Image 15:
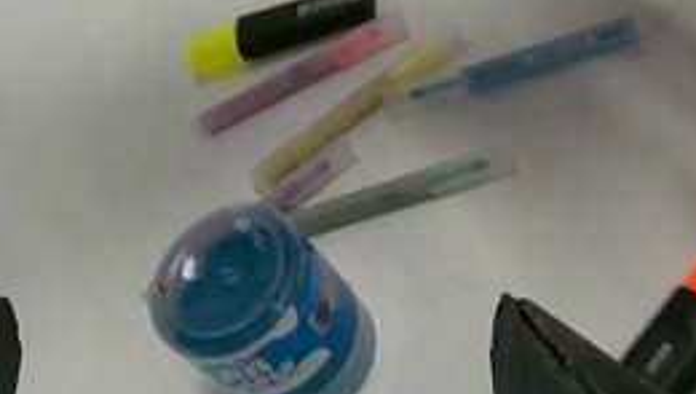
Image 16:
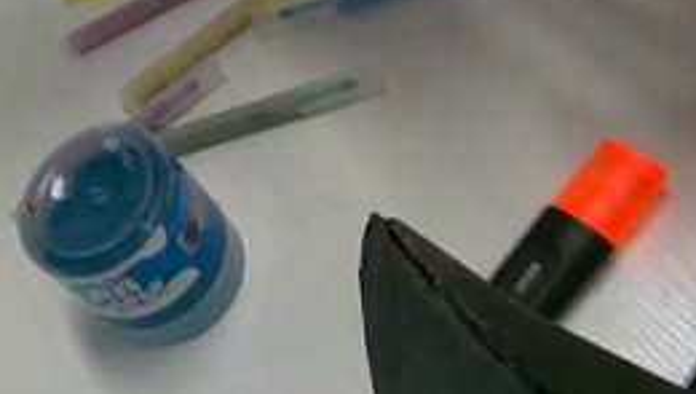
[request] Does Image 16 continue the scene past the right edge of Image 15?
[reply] yes
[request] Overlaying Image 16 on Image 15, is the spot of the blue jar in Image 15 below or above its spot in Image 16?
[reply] below
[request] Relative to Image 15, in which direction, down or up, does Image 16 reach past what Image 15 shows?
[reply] down
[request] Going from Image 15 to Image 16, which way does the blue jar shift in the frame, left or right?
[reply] left
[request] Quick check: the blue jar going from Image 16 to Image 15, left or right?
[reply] right
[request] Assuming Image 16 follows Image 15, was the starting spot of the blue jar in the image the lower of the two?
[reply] yes
